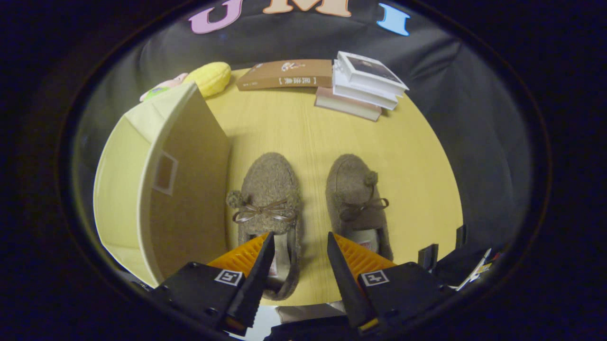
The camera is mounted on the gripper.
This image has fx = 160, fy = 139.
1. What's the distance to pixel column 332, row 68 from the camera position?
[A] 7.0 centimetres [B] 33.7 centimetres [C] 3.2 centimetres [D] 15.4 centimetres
B
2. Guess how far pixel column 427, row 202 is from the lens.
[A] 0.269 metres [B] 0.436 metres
A
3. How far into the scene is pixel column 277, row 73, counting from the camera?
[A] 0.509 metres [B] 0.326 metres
B
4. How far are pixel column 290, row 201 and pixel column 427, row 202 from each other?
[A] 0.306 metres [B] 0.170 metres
A
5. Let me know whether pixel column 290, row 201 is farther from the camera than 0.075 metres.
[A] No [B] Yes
B
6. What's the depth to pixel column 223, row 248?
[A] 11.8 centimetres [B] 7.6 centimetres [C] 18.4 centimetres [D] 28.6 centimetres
C
